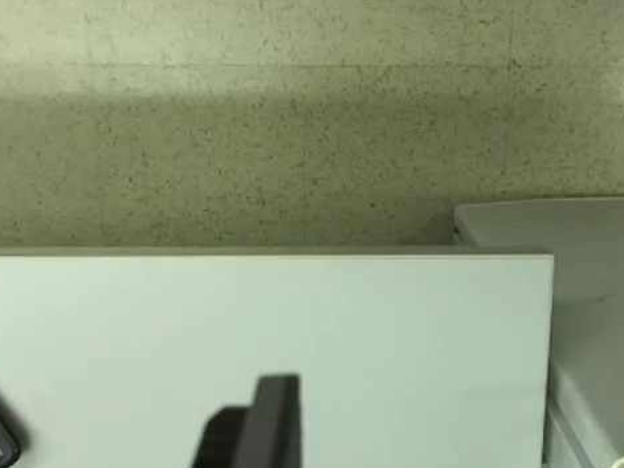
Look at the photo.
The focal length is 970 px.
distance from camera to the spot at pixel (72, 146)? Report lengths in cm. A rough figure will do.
~154 centimetres.
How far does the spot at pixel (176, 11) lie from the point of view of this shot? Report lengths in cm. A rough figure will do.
~148 centimetres.
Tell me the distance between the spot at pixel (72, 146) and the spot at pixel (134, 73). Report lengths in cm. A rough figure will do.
~15 centimetres.
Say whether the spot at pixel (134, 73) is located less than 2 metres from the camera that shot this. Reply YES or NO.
YES.
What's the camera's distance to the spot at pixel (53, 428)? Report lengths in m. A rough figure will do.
~0.87 metres.
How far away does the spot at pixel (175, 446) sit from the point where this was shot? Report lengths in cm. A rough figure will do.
~87 centimetres.
